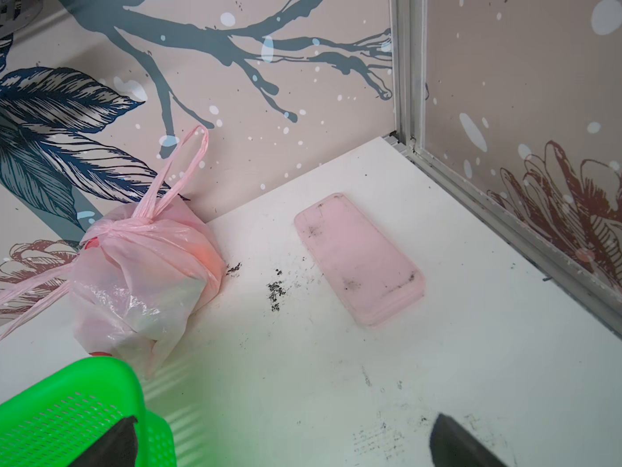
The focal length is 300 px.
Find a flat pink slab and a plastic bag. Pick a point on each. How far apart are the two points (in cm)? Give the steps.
Flat pink slab: pixel (359, 257), depth ≈ 37.2 cm
Plastic bag: pixel (143, 271), depth ≈ 35.8 cm
Gap across the image ≈ 26.4 cm
Depth gap = 37.2 − 35.8 = 1.4 cm
Straight-line distance = √(gap across the image² + depth gap²) = √(26.4² + 1.4²) = 26.4 cm
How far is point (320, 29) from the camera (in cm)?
44.2
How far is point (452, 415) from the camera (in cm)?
27.3
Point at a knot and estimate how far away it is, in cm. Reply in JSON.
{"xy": [134, 226], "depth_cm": 40.2}
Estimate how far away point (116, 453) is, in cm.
8.1
